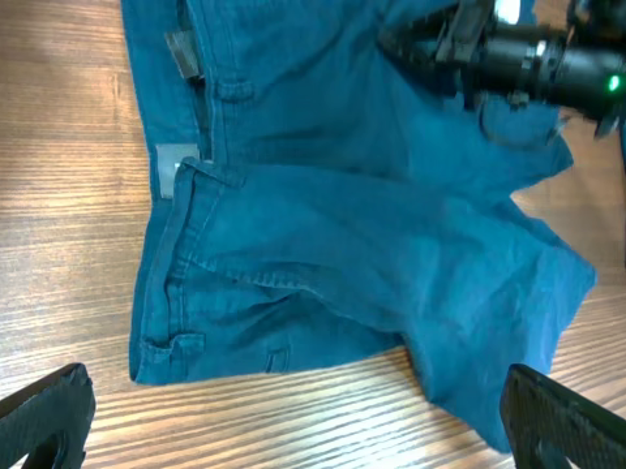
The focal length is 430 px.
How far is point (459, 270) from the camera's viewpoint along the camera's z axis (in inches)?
14.30

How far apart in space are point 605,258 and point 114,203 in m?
0.588

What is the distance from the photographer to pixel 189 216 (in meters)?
0.264

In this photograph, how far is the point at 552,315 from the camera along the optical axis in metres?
0.396

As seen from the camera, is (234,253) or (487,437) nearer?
(234,253)

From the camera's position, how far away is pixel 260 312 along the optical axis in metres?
0.287

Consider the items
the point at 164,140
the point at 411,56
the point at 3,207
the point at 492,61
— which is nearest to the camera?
the point at 3,207

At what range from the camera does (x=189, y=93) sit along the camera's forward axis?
308mm

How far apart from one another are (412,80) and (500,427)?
32.7cm

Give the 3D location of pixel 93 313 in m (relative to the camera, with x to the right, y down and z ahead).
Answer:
(-0.144, 0.052, 0.271)

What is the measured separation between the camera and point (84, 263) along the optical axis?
271 mm

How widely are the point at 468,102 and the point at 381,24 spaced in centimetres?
10.9

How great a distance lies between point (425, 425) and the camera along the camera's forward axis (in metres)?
0.393

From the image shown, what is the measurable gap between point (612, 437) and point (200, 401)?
0.919 ft

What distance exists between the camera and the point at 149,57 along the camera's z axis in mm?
299

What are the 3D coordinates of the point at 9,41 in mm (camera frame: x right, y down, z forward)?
(-194, -124, 262)

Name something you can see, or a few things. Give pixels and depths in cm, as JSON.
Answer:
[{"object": "shorts", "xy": [338, 233], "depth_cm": 31.1}]

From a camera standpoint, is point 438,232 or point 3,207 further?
point 438,232
